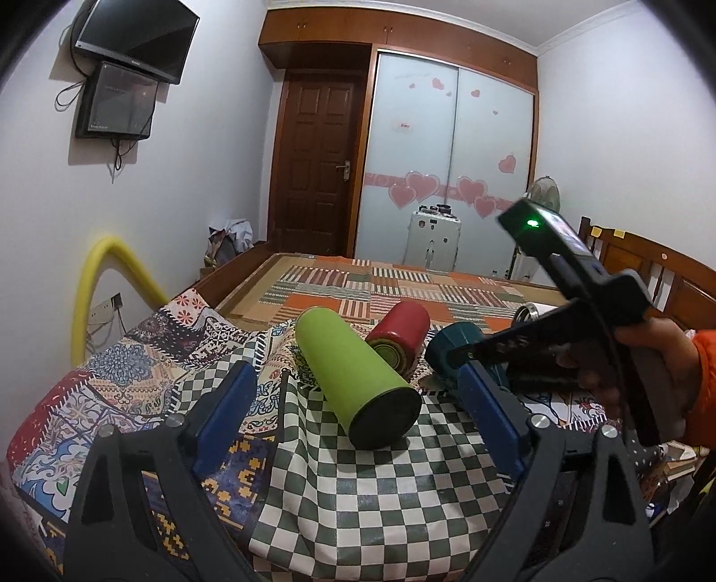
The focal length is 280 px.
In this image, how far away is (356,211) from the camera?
83.70 inches

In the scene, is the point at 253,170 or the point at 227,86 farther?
the point at 253,170

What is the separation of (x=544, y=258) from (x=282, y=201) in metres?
2.845

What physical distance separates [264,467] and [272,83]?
315.2 centimetres

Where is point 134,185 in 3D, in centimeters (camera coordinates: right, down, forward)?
(-100.5, -46.5, 86.1)

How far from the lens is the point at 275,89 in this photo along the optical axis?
224.2 cm

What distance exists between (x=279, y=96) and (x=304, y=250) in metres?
1.729

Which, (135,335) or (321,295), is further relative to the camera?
(321,295)

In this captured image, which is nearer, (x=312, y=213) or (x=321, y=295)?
(x=321, y=295)

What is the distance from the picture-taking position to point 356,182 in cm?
203.5

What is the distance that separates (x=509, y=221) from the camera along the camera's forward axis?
0.159 meters

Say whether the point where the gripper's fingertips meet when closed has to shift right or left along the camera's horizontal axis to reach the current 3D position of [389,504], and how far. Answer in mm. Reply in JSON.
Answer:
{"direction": "right", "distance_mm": 21}

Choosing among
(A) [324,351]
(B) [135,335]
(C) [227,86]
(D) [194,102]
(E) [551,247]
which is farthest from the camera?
(C) [227,86]

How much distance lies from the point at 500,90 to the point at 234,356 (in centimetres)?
267.0

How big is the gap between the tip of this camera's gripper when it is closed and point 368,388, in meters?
0.068

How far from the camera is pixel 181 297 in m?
0.566

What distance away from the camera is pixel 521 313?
353 millimetres

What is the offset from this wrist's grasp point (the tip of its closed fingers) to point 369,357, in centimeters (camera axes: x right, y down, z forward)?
(1.0, 2.3, 9.7)

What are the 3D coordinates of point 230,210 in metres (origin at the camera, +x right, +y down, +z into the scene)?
(-1.048, -0.645, 2.022)

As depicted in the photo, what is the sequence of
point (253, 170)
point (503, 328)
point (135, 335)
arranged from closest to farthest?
point (135, 335), point (503, 328), point (253, 170)

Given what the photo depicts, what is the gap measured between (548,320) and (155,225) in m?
1.531

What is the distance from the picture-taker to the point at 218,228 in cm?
184.2

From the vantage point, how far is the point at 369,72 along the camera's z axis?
1.687 meters

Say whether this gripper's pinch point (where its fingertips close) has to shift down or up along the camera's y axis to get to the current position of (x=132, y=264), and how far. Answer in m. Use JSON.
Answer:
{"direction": "up", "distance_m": 0.142}

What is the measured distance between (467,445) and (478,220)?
2254mm

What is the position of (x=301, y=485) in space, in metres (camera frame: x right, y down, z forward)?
(-0.036, 0.127, 0.141)

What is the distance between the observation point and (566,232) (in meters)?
0.131
